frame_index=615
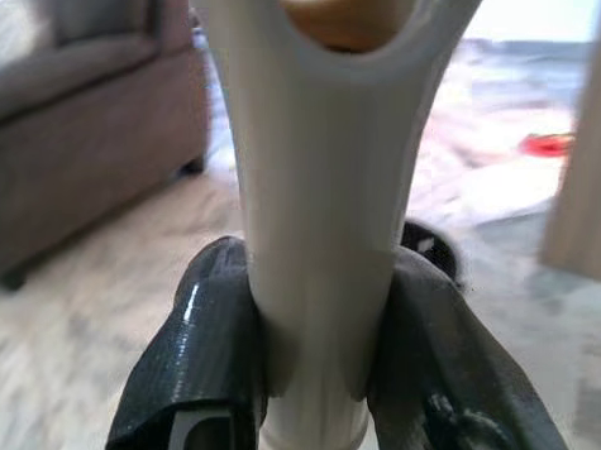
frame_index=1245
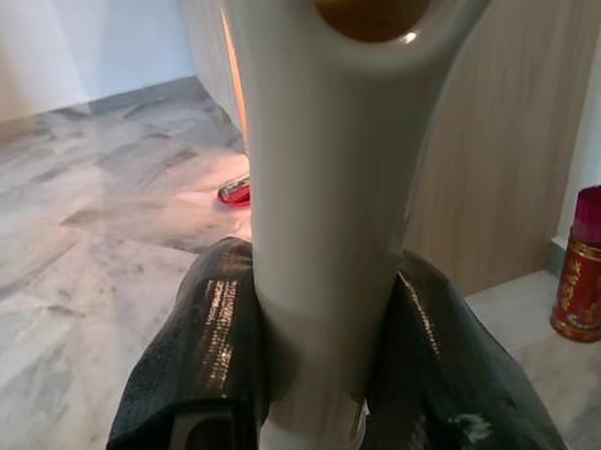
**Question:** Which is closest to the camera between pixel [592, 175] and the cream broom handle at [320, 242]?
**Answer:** The cream broom handle at [320, 242] is nearer.

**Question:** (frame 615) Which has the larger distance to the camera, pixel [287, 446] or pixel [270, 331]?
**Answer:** Pixel [287, 446].

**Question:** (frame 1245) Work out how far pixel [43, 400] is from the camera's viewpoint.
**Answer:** Somewhere near 101.0 centimetres.

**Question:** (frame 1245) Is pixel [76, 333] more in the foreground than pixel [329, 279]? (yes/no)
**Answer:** no

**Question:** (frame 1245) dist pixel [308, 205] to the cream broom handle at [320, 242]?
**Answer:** Around 0.5 centimetres.

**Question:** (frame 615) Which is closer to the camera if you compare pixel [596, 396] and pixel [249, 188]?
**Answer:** Pixel [249, 188] is closest.

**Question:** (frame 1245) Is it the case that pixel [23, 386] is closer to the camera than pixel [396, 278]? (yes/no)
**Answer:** no

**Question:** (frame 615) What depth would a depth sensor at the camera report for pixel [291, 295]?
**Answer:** Its depth is about 7.0 centimetres.

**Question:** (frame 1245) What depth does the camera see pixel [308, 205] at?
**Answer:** Maybe 6.1 centimetres.

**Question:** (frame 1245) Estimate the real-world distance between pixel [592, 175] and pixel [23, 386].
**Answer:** About 122.4 centimetres.

